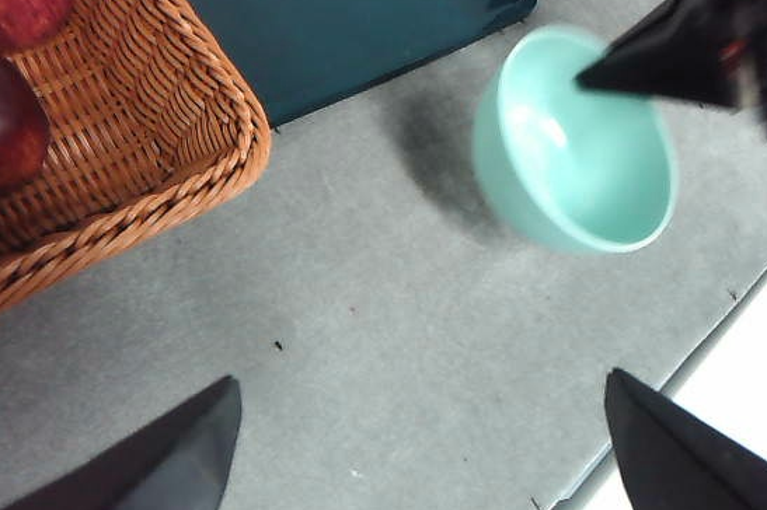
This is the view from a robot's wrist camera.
### What does the arm have to do, in the gripper's frame, to bring its fingertips to the apple at (9, 131)? Report lengths in m. Format: JSON Count right and up and forward as positive.
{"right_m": -0.161, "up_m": 0.023, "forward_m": 0.139}

### Up or down from the gripper's aim in the wrist cam: how far to the brown wicker basket at (160, 128)? Report lengths in m. Format: JSON Use signs: + is up.
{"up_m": 0.011}

### Tool tip moves 0.3 m along its heading. Still short of the brown wicker basket at (160, 128) afterwards? Format: JSON
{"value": false}

### What is the lateral distance, with direction, from the gripper tips to the brown wicker basket at (160, 128)? Report lengths in m. Format: JSON Use signs: + is right.
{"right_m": -0.132}

